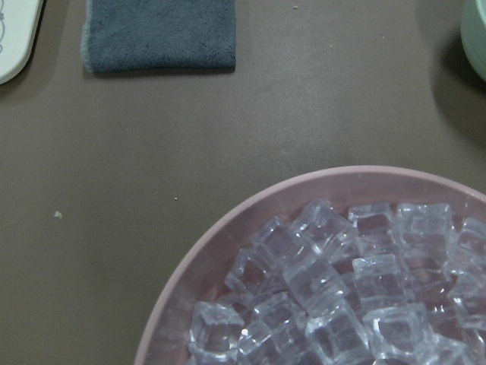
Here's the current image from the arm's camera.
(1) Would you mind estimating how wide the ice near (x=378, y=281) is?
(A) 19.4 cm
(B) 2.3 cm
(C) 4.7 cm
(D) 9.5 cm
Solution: (B)
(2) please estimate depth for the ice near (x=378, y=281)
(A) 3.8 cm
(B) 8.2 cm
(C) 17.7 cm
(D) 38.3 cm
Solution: (C)
